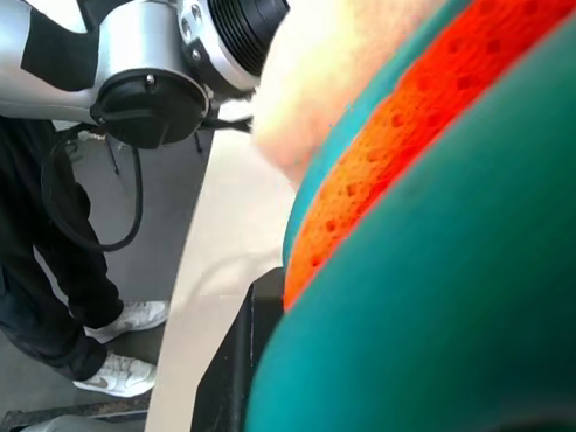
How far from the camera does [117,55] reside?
254 millimetres

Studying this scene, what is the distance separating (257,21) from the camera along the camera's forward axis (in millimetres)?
236

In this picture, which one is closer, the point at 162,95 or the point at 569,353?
the point at 569,353

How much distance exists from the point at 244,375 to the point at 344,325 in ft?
0.069

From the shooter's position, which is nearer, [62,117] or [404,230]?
[404,230]

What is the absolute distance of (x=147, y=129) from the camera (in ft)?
0.910

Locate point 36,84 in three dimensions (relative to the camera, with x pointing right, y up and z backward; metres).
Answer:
(-0.140, 0.073, -0.253)

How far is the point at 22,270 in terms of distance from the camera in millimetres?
918

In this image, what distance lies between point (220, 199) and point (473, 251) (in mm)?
422

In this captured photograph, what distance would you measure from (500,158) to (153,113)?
0.249 meters

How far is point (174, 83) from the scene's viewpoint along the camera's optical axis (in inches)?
10.16

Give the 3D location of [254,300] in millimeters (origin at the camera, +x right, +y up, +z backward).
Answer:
(-6, -14, -74)

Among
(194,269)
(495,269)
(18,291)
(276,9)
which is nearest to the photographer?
(495,269)

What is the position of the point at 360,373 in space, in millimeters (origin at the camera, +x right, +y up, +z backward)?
(8, -17, -49)

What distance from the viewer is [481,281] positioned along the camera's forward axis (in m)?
0.046

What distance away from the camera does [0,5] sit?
242mm

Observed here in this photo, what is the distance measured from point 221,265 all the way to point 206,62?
0.179 metres

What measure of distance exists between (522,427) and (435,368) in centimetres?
1.8

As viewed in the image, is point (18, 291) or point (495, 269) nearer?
point (495, 269)

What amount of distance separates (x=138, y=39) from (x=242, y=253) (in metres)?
0.192

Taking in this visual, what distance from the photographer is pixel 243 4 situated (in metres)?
0.236

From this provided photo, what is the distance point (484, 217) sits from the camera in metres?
0.046

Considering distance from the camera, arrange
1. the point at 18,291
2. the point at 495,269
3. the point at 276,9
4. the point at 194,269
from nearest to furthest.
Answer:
the point at 495,269
the point at 276,9
the point at 194,269
the point at 18,291
